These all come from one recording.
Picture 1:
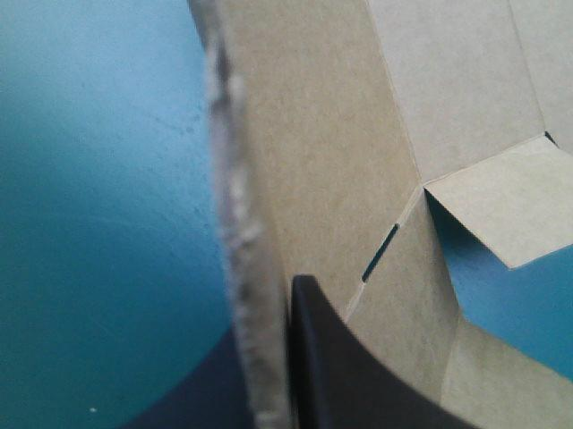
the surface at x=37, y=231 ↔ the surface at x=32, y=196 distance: 30 millimeters
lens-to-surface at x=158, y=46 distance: 372 millimeters
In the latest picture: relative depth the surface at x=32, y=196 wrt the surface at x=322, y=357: 285 millimeters
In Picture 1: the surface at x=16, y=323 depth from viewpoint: 351 millimeters
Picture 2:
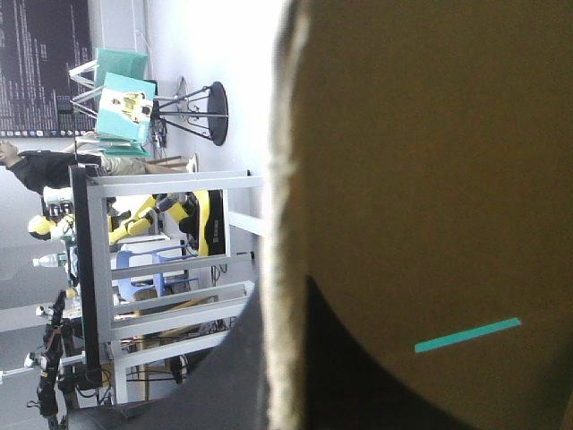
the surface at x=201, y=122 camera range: 4741 millimeters
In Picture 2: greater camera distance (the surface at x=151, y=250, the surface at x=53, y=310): the surface at x=151, y=250
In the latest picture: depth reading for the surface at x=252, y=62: 3450 millimeters
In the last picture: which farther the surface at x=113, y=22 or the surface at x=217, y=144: the surface at x=113, y=22
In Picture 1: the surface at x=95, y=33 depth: 377 millimeters
